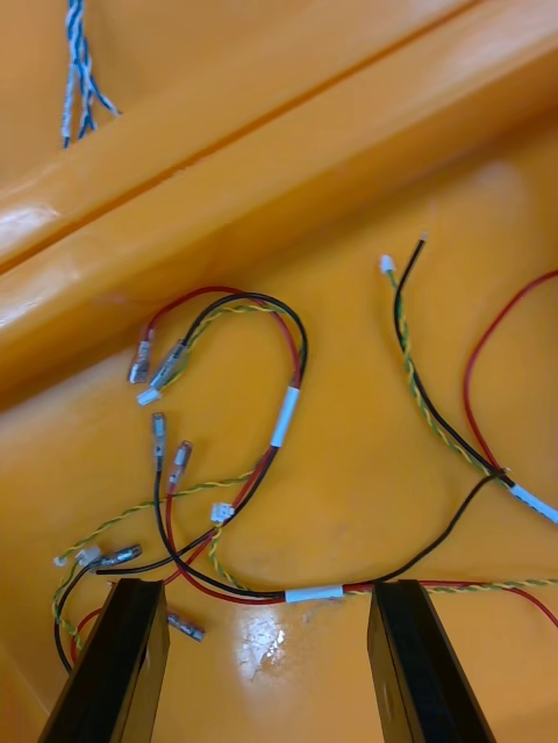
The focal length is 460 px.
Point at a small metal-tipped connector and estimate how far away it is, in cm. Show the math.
Location: (140, 365)
Endpoints: (137, 383), (142, 340)
Span in the image = √((142 - 137)² + (383 - 340)²) = 43 px
Actual span ≈ 1.6 cm
Distance = focal length · actual span / span in the image = 460 · 1.6 / 43 = 17.1 cm
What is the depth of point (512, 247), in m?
0.16
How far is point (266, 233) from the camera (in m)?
0.13
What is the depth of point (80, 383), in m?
0.18
